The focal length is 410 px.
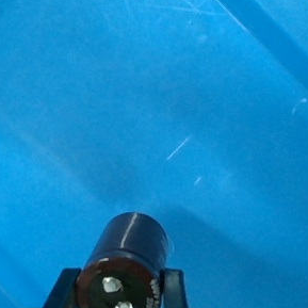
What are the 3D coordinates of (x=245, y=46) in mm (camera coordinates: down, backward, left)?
(-48, -184, -41)

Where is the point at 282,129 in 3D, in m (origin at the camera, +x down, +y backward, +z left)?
(-0.011, -0.191, -0.059)

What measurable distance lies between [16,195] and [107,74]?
0.094m

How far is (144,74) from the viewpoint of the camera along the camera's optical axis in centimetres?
19.9

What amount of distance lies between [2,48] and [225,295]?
0.178 meters

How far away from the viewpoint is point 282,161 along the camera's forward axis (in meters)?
0.195

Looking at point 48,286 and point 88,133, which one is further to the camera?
point 48,286

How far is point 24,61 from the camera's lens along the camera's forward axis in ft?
0.700

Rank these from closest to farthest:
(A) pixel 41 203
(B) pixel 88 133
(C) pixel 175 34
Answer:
(C) pixel 175 34
(B) pixel 88 133
(A) pixel 41 203

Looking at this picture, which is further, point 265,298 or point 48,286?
point 48,286

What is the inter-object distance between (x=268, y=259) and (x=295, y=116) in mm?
75

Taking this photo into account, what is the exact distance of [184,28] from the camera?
188mm

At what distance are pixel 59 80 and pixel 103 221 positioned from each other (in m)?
0.081

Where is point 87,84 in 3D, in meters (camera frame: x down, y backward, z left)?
(-0.035, -0.208, 0.034)

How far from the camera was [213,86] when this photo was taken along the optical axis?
0.192 meters

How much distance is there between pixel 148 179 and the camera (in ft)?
0.708

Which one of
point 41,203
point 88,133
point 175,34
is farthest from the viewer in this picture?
point 41,203

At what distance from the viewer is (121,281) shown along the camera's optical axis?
140mm

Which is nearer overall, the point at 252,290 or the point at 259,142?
the point at 259,142

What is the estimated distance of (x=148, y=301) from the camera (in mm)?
140

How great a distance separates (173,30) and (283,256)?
0.406ft

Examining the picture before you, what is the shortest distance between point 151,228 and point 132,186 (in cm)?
5.2

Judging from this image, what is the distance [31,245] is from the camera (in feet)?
0.819
